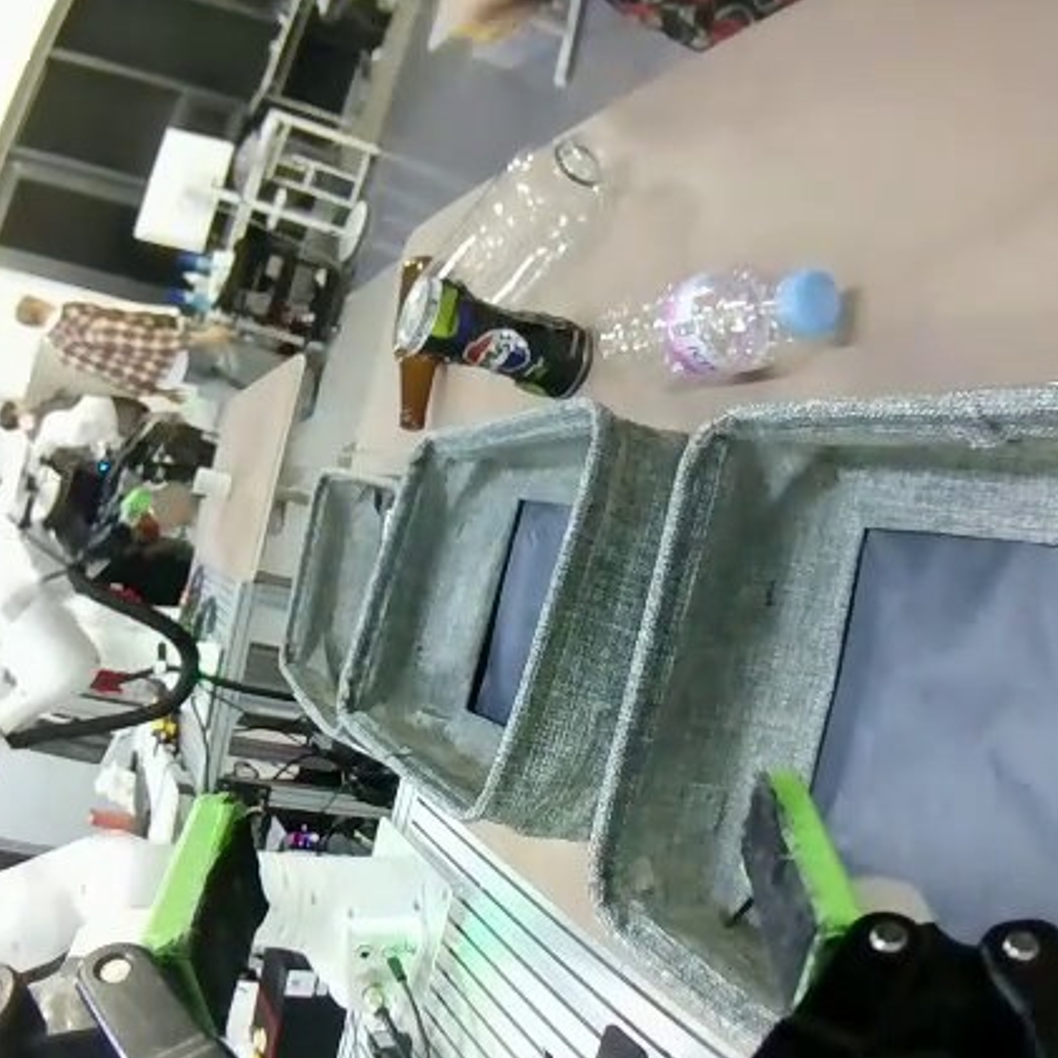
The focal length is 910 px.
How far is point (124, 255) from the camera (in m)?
5.41
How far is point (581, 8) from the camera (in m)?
2.85
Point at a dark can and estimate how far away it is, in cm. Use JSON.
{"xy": [541, 353], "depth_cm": 63.9}
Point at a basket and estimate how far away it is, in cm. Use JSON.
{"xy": [526, 775], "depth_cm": 41.6}
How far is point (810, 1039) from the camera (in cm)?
8.3
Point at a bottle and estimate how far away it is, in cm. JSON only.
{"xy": [719, 327], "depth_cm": 43.8}
